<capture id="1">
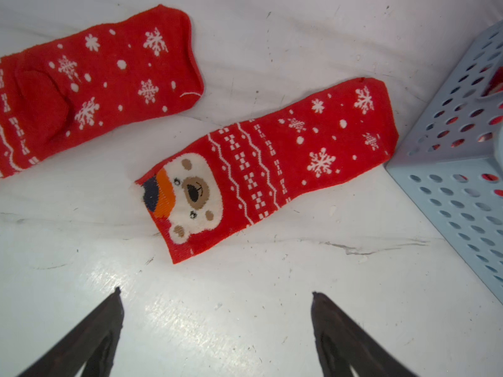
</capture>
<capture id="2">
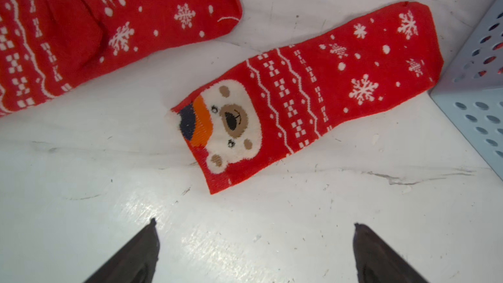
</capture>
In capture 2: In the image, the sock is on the left.
